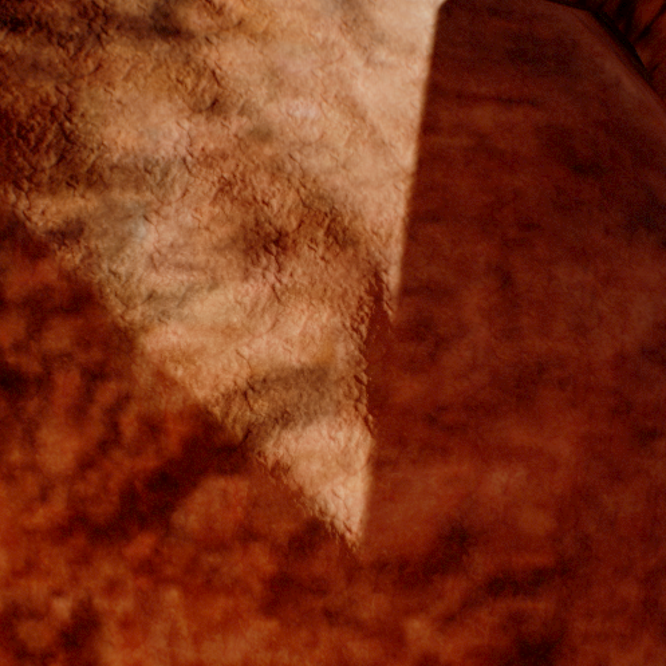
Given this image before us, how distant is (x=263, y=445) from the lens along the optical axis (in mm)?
1697

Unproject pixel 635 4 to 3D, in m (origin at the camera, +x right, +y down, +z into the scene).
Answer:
(2.94, -3.21, 4.61)

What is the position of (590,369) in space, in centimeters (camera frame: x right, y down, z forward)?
(122, 18, 215)

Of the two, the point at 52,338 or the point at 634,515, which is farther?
the point at 634,515

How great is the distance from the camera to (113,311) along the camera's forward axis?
166 cm

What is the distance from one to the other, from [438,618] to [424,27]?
9.35ft

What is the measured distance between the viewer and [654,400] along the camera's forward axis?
2.24 m

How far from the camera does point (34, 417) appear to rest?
168 centimetres

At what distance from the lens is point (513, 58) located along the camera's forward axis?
8.21 ft

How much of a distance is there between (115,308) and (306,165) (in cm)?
107

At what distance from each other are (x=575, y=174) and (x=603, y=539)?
1.81 meters

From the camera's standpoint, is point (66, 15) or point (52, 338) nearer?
point (52, 338)

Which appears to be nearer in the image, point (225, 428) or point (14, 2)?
point (225, 428)

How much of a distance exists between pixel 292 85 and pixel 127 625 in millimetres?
2554

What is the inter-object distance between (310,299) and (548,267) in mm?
1232

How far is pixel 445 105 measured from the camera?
2.31 metres

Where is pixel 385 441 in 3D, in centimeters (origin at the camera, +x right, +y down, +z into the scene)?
(21, 46, 183)

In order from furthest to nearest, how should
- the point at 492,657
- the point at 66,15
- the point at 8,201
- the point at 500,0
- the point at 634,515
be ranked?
the point at 500,0 > the point at 634,515 > the point at 66,15 > the point at 492,657 > the point at 8,201

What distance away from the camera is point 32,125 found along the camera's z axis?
1.74 metres

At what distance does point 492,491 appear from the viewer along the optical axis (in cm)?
191

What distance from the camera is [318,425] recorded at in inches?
69.8

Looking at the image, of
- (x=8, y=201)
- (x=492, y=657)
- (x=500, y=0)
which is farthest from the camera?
(x=500, y=0)

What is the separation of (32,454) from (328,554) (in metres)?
1.30
